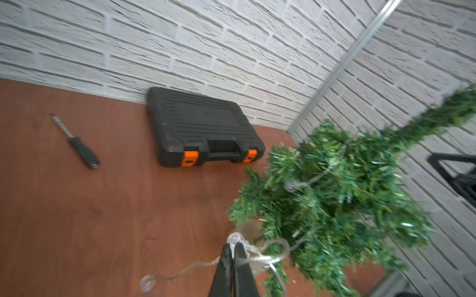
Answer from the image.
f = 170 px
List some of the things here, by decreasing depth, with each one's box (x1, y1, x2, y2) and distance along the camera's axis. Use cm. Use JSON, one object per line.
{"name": "black tool case", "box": [147, 87, 265, 167], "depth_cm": 46.0}
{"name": "black screwdriver", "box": [50, 114, 100, 169], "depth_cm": 35.5}
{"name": "green tinsel garland", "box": [230, 87, 476, 296], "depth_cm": 19.6}

